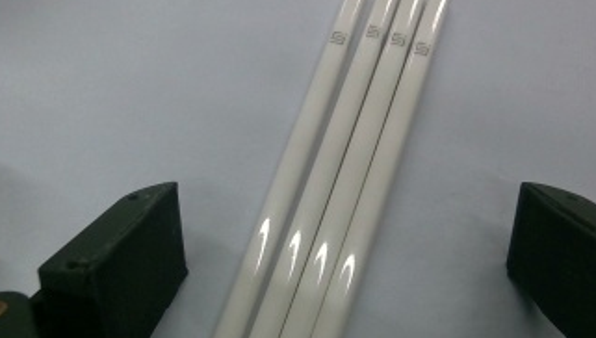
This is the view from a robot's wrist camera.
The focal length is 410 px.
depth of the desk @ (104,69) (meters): 0.133
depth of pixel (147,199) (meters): 0.075
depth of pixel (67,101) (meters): 0.128
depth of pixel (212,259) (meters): 0.102
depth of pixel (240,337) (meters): 0.090
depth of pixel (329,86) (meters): 0.120
